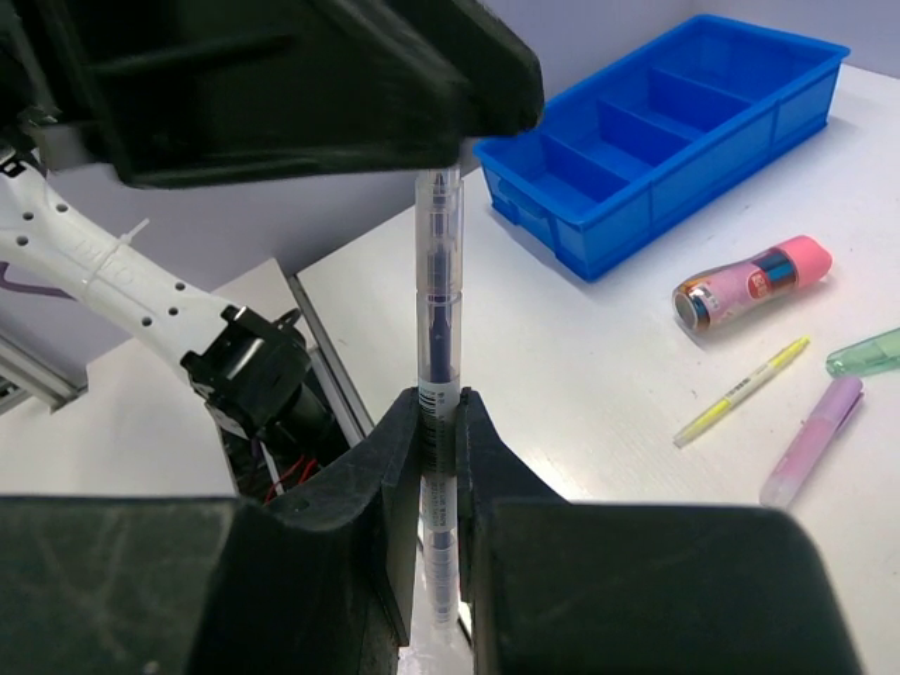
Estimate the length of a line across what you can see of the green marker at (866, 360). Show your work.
Physical span ~ 2.5 cm
Edges: (861, 342), (871, 374)
Apparent span = sqrt((871 - 861)**2 + (374 - 342)**2) = 34 px
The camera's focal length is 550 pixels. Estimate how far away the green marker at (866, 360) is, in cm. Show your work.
Distance from the camera = focal length * physical span / apparent span = 550 * 2.5 / 34 = 40.4 cm
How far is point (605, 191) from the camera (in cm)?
58.7
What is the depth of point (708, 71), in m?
0.684
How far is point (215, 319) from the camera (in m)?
0.417
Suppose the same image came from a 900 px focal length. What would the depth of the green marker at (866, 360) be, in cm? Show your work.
Distance from the camera = focal length * physical span / apparent span = 900 * 2.5 / 34 = 66.2 cm
